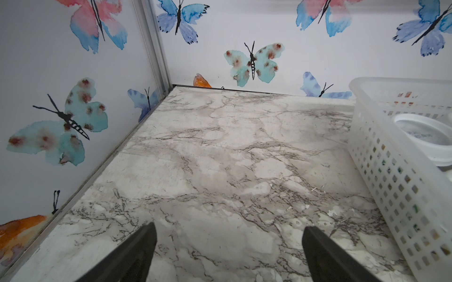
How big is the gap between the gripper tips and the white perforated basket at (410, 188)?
179 millimetres.
